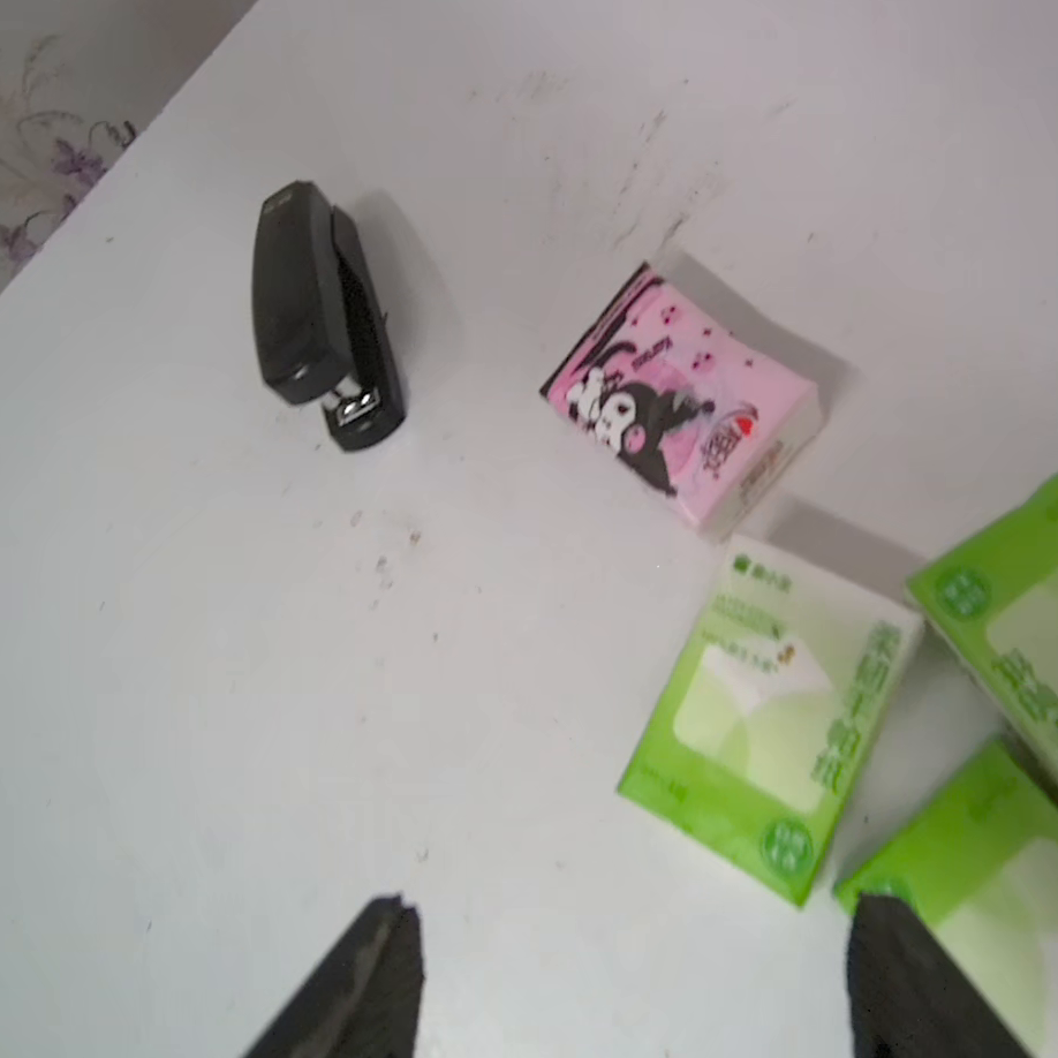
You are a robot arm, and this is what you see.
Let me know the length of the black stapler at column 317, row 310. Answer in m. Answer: From one end to the other, the black stapler at column 317, row 310 is roughly 0.101 metres.
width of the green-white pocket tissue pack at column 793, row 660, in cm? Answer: A grasp on the green-white pocket tissue pack at column 793, row 660 requires a jaw opening of about 5.0 centimetres.
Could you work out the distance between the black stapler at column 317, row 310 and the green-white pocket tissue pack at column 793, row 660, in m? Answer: Between the black stapler at column 317, row 310 and the green-white pocket tissue pack at column 793, row 660, the distance is 0.190 metres.
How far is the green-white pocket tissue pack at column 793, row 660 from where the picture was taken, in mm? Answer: The depth of the green-white pocket tissue pack at column 793, row 660 is 195 millimetres.
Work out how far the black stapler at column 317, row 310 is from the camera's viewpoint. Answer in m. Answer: The estimated depth of the black stapler at column 317, row 310 from the camera is 0.265 metres.
